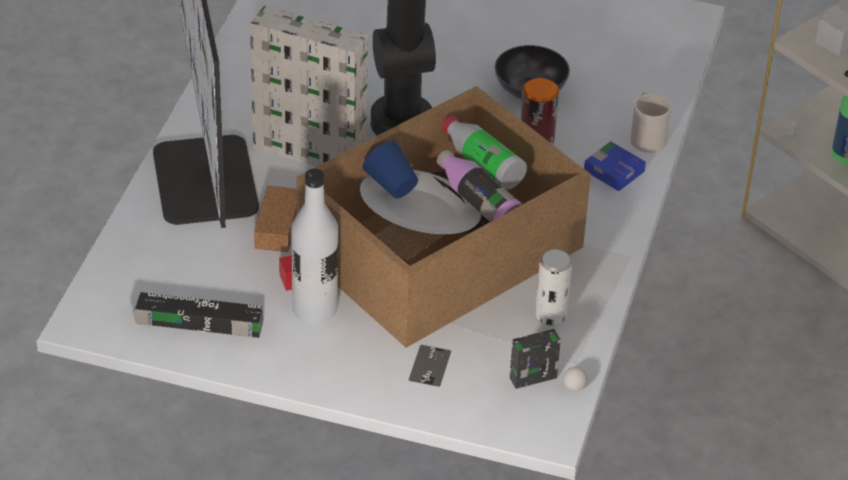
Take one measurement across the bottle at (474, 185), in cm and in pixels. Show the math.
Real size: about 5.6 cm
Endpoints: (464, 197), (486, 173)
Size in pixels = sqrt((486 - 464)^2 + (197 - 173)^2) = 33 px
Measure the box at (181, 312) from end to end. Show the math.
Real size: about 21.4 cm
Endpoints: (135, 307), (262, 322)
Size in pixels = sqrt((262 - 135)^2 + (322 - 307)^2) = 128 px
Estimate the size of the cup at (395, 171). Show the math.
Real size: about 9.4 cm
Endpoints: (374, 150), (412, 188)
Size in pixels = sqrt((412 - 374)^2 + (188 - 150)^2) = 54 px
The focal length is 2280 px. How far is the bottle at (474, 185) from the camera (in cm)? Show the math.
Distance from the camera = focal length * real size / size in pixels = 2280 * 5.6 / 33 = 386.9 cm
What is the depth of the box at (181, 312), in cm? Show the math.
Distance from the camera = focal length * real size / size in pixels = 2280 * 21.4 / 128 = 381.2 cm
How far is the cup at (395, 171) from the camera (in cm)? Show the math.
Distance from the camera = focal length * real size / size in pixels = 2280 * 9.4 / 54 = 396.9 cm
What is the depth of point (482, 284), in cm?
384.7
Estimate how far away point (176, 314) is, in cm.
379.5
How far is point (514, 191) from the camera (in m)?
4.07
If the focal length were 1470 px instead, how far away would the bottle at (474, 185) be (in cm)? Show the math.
Distance from the camera = focal length * real size / size in pixels = 1470 * 5.6 / 33 = 249.5 cm
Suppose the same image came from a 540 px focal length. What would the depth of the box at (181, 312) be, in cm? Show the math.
Distance from the camera = focal length * real size / size in pixels = 540 * 21.4 / 128 = 90.3 cm
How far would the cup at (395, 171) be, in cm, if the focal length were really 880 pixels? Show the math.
Distance from the camera = focal length * real size / size in pixels = 880 * 9.4 / 54 = 153.2 cm
